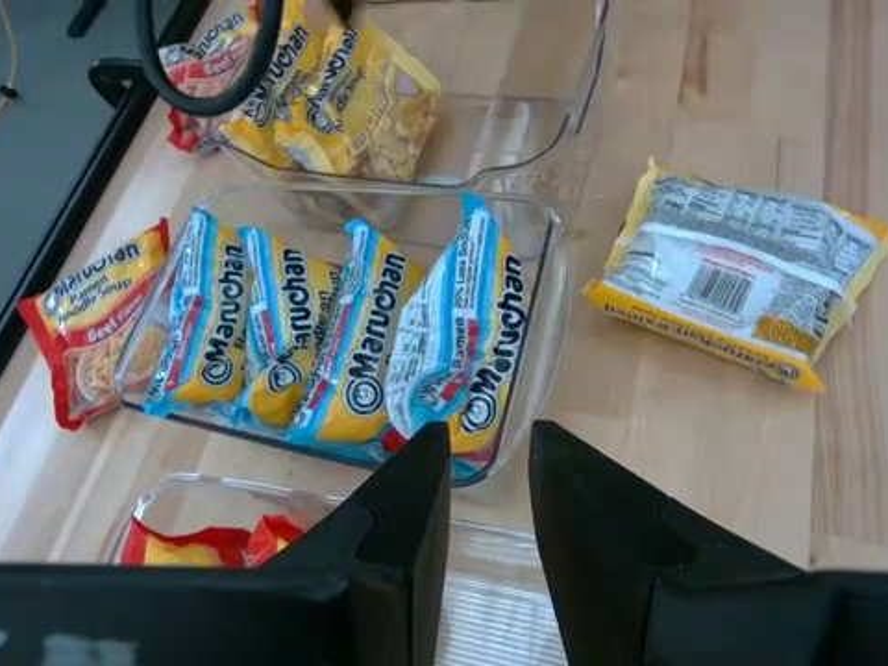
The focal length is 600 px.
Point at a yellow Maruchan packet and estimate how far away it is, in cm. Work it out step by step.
Position in the image: (740, 269)
Edge pixels: (626, 222), (854, 310)
Apparent span = sqrt((854 - 626)^2 + (310 - 222)^2) = 244 px
True span ≈ 13.3 cm
Depth = focal length * true span / apparent span = 600 * 13.3 / 244 = 32.7 cm
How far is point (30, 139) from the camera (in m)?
2.343
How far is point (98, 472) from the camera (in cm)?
45.0
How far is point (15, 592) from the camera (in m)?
0.035
